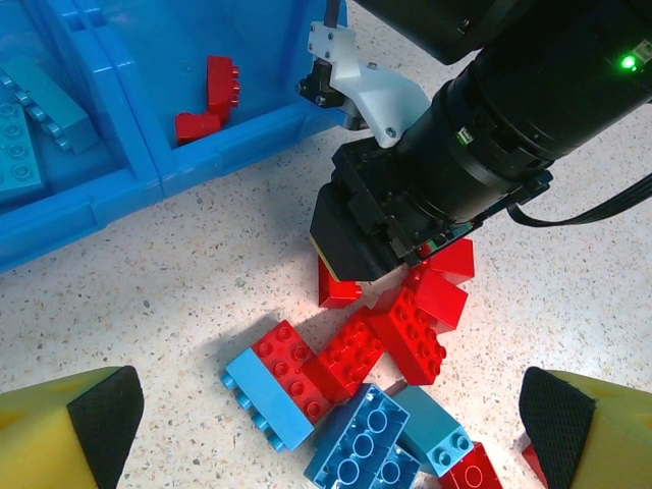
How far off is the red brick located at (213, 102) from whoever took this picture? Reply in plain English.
In camera coordinates, the red brick located at (213, 102) has a depth of 30.2 centimetres.
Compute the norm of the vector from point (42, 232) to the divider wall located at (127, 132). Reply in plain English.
Going straight from point (42, 232) to the divider wall located at (127, 132) covers 7.7 centimetres.
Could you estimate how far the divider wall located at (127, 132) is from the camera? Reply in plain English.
The distance between the camera and the divider wall located at (127, 132) comes out to 21.8 centimetres.
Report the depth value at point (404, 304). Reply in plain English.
In camera coordinates, point (404, 304) has a depth of 27.1 centimetres.
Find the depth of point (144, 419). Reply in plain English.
Point (144, 419) appears at a camera distance of 24.3 centimetres.
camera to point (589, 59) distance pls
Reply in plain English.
Relative to the camera, point (589, 59) sits at a depth of 12.6 centimetres.
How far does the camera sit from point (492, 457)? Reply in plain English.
The estimated depth of point (492, 457) from the camera is 29.1 centimetres.
